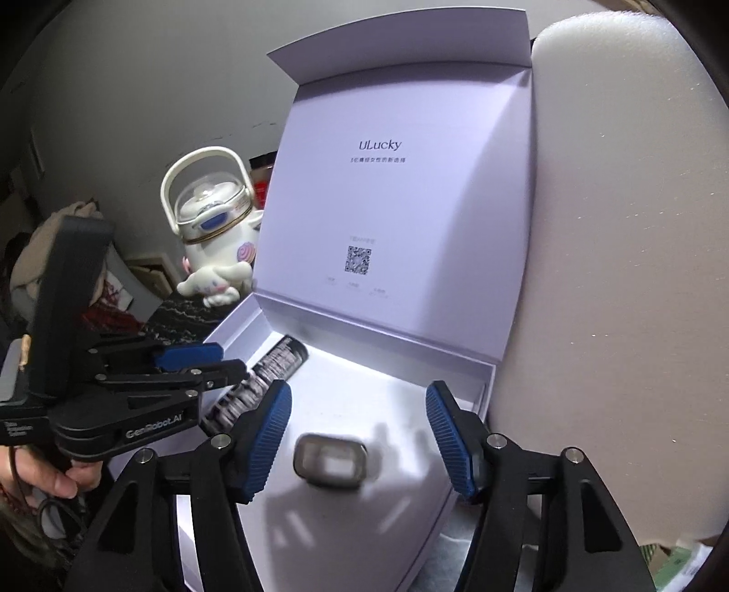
**Question:** Does the gap between the lens and the spot at 397,519 exceed 9cm? (yes/no)
**Answer:** yes

**Question:** What is the depth value of the case at 331,460? Tell me briefly.
**Answer:** Roughly 14.7cm.

**Question:** Say whether the spot at 446,493 is located less than 8cm from the camera that shot this. (yes/no)
**Answer:** no

**Question:** which of the spot at 594,334 and the spot at 388,274 does the camera see from farther away
Tell me briefly.
**Answer:** the spot at 388,274

**Question:** Taking depth into account, what's the distance between the case at 331,460 and the black box at 269,369? Answer in a sentence.
**Answer:** The distance is about 11.0cm.

**Question:** Depth to the raised lid at 401,205, please. Tell me briefly.
**Answer:** 17.9cm from the camera.

**Question:** I need to know which is nearer the camera, the spot at 501,88 or the black box at 269,369. Tell me briefly.
**Answer:** the spot at 501,88

**Question:** camera to the spot at 410,137 distance pls
Answer in a sentence.
**Answer:** Its depth is about 17.1cm.

